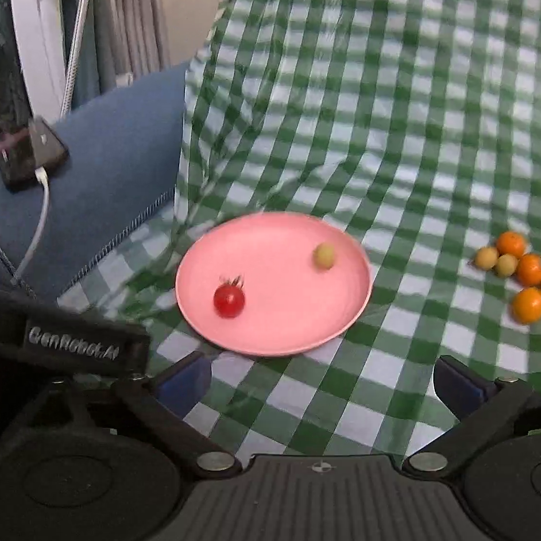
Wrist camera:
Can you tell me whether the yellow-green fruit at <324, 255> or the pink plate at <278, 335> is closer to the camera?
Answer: The closer one is the pink plate.
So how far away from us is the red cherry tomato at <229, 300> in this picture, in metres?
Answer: I'd estimate 0.334 metres.
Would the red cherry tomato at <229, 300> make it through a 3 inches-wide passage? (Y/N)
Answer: Y
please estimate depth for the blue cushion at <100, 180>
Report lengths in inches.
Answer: 13.0 inches.
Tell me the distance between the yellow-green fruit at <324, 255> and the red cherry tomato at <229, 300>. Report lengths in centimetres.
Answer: Roughly 11.5 centimetres in a straight line.
